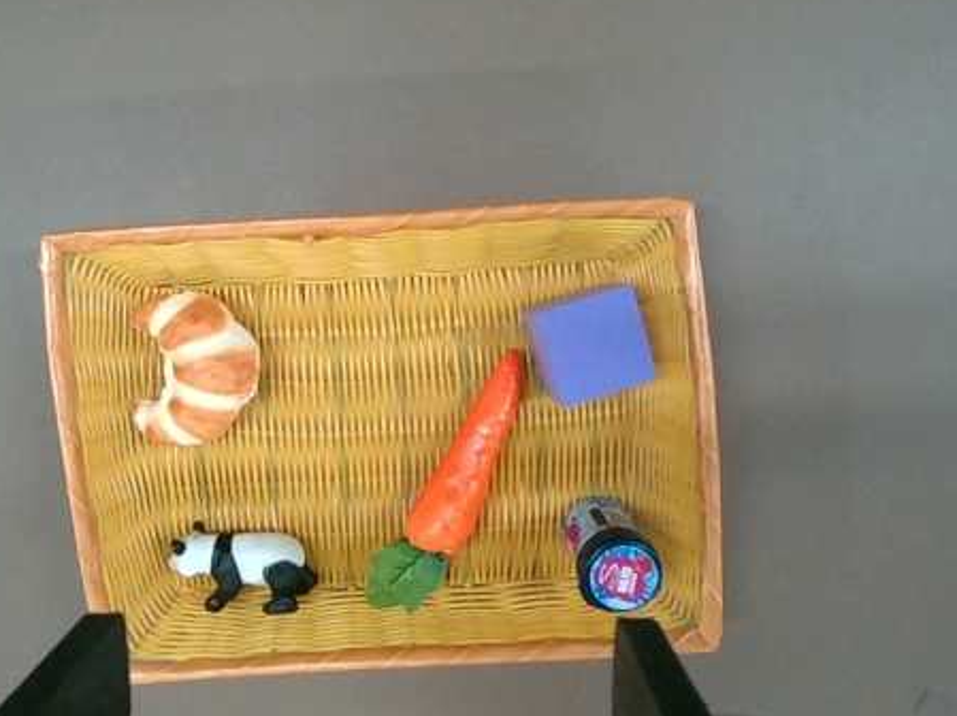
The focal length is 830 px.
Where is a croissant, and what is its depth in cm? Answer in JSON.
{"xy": [209, 350], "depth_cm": 51.1}
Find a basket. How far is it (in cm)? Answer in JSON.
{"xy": [380, 314], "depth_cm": 55.6}
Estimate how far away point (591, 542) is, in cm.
49.4
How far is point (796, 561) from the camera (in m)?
0.58
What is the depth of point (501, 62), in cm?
54.5
